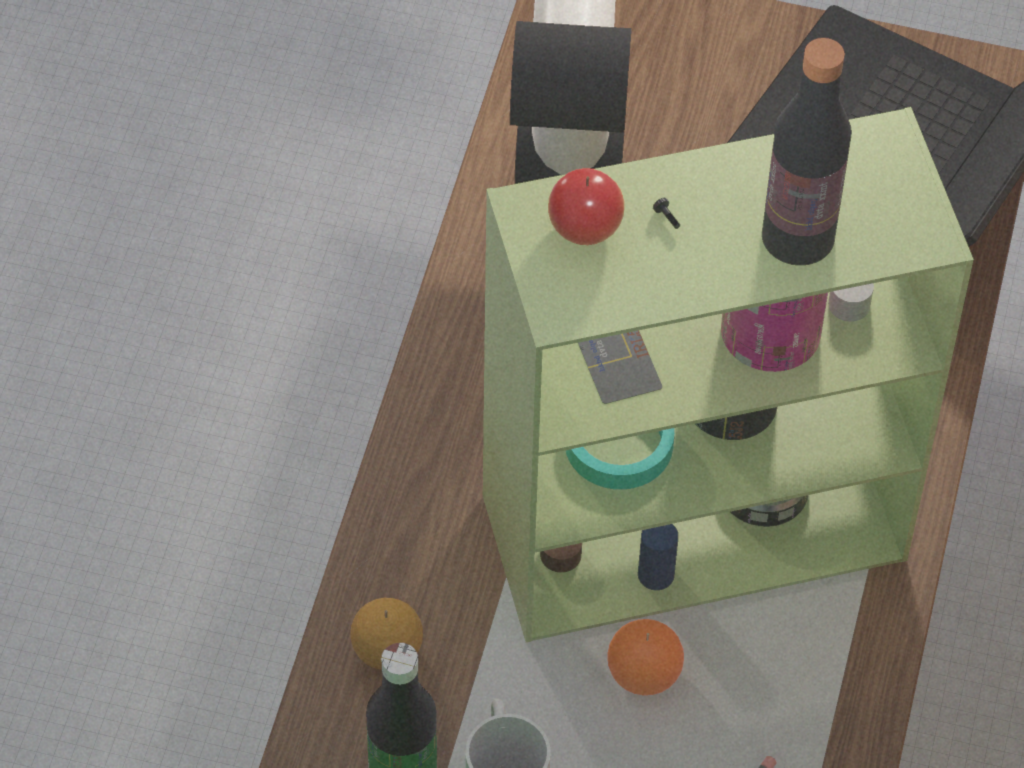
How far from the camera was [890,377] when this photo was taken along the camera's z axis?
2.80m

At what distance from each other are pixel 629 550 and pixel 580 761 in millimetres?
222

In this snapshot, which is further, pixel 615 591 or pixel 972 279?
pixel 972 279

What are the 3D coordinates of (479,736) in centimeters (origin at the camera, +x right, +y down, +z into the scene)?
(-2.8, 30.4, 284.8)

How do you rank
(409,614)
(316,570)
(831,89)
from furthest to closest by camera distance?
(316,570) > (409,614) > (831,89)

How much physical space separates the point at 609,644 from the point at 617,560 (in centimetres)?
11.2

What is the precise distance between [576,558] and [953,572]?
899 mm

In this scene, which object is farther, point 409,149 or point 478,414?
point 409,149

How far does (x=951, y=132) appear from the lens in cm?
333.9

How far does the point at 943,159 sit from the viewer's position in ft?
10.89

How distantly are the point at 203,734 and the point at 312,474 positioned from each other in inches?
14.26

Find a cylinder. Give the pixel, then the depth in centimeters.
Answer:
(851, 302), 280.8 centimeters

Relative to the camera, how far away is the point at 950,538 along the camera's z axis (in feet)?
12.60

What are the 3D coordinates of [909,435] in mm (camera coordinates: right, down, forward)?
(356, 46, 2952)

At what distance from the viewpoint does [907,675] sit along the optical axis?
300.1 cm

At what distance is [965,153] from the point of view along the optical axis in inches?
130.91

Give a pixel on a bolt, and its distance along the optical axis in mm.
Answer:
[664,209], 2688 mm

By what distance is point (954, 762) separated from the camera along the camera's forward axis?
12.062ft

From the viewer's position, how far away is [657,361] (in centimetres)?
280.5
